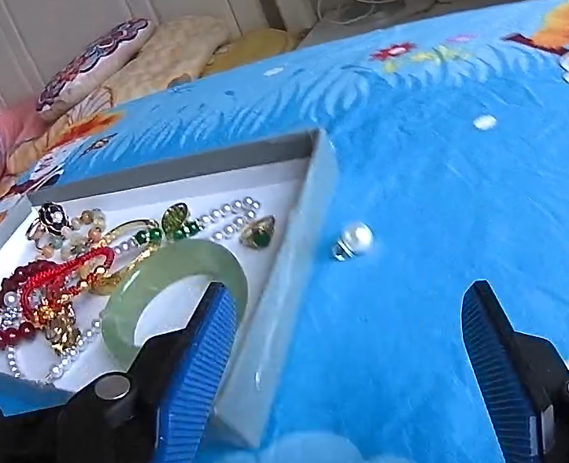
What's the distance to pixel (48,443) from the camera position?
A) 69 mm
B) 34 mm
A

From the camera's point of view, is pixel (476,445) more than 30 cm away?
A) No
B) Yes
A

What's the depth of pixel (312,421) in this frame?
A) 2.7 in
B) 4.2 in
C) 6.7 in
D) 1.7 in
C

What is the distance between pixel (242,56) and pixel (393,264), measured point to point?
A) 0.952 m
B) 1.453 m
A

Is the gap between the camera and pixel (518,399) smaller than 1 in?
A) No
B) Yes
A

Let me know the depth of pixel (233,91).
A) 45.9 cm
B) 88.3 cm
A

